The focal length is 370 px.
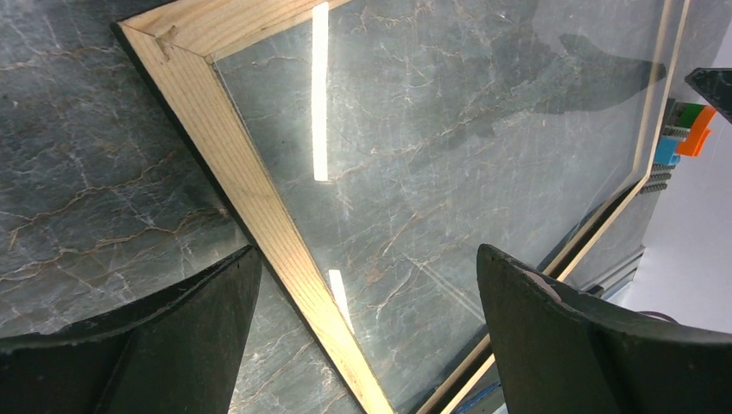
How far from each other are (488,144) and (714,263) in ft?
2.025

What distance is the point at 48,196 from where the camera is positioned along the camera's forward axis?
0.113 meters

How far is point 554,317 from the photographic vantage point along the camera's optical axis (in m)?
0.085

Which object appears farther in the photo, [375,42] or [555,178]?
[555,178]

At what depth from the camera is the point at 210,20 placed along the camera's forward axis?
0.400 feet

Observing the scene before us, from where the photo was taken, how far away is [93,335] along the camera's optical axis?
0.067m

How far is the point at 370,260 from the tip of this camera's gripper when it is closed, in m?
0.068

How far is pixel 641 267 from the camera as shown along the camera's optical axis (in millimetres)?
694

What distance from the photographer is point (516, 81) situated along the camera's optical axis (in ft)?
0.808

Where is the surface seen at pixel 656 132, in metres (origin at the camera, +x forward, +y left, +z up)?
(0.472, -0.364, 0.097)

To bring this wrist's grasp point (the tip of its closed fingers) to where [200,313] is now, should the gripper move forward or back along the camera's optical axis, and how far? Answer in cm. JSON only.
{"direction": "back", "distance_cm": 5.2}

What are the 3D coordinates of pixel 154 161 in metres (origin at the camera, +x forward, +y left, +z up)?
(0.128, 0.076, 0.016)

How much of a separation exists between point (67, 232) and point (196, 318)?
0.063 m

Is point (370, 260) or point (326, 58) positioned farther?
point (370, 260)

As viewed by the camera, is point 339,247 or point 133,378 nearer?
point 133,378

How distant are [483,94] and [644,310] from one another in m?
0.705

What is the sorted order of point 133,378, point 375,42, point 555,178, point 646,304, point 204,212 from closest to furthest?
point 133,378, point 204,212, point 375,42, point 555,178, point 646,304

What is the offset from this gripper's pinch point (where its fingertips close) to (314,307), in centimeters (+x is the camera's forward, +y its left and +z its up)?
(4.6, 2.8, -3.3)

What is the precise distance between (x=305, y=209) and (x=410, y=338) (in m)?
0.149

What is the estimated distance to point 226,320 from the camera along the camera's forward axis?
0.371 ft

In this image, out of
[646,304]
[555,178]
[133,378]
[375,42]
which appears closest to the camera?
[133,378]

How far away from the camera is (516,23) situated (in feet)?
0.740

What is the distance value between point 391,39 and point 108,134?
0.122m

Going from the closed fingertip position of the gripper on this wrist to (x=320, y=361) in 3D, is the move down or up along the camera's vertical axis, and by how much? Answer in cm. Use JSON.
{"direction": "down", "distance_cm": 7.2}

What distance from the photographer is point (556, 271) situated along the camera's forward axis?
0.408 m

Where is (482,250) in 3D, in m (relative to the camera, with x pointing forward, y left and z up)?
(0.143, -0.042, -0.016)

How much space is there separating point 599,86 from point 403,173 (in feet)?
0.778
